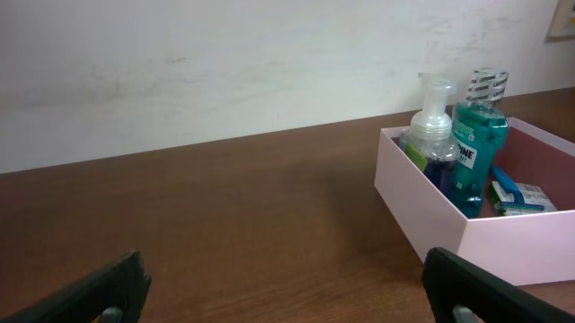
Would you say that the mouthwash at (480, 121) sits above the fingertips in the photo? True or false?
True.
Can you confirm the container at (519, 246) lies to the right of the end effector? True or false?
True.
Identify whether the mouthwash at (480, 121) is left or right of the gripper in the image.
Right, as far as I can tell.
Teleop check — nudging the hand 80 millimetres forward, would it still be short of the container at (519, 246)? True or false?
True.
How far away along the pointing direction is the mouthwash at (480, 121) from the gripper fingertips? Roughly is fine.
Something like 23 centimetres.
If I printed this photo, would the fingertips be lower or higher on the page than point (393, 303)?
The fingertips are higher in the photo.
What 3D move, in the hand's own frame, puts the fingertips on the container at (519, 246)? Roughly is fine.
Move the gripper 20 centimetres to the right, 10 centimetres down and 12 centimetres forward.
